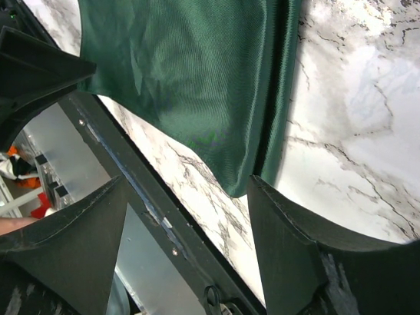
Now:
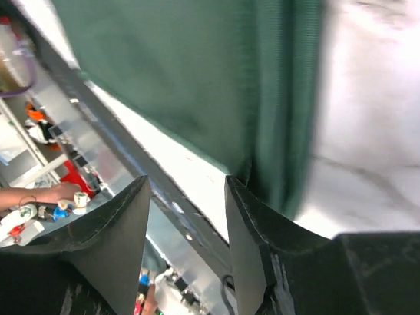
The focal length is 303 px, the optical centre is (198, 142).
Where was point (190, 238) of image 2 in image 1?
[175, 253]
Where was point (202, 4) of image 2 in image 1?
[229, 38]
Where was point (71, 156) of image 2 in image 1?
[50, 187]
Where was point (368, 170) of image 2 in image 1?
[330, 144]
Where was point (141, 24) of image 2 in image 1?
[176, 52]
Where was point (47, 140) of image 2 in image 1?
[16, 176]
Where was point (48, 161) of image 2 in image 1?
[14, 198]
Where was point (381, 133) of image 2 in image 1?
[337, 115]
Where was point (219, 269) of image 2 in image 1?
[199, 283]
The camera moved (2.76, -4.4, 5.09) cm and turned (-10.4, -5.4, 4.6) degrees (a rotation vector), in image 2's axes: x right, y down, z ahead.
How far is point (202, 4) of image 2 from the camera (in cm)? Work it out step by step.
Same point in image 1: (229, 38)
Lens distortion: small
Corrected for the turn = (229, 38) rotated by (10.4, 5.4, -4.6) degrees = (251, -34)
Parallax in x = 251 - 202 = 49 px
Pixels from centre = 251 - 198 = 53 px
Depth = (focal length * move right - pixels from centre * move ahead) / parallax = (303 * 2.76 - 53 * 5.09) / 49 = (836.28 - 269.77) / 49 = 566.51 / 49 = 11.6 cm
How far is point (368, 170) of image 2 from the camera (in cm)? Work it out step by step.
Same point in image 1: (330, 144)
Lens distortion: small
Corrected for the turn = (330, 144) rotated by (10.4, 5.4, -4.6) degrees = (366, 75)
Parallax in y = 75 - 170 = -95 px
Pixels from centre = 75 - 142 = -67 px
Depth = (focal length * move down - pixels from centre * move ahead) / parallax = (303 * (-4.4) - (-67) * 5.09) / (-95) = (-1333.2 - (-341.03)) / (-95) = -992.17 / (-95) = 10.4 cm
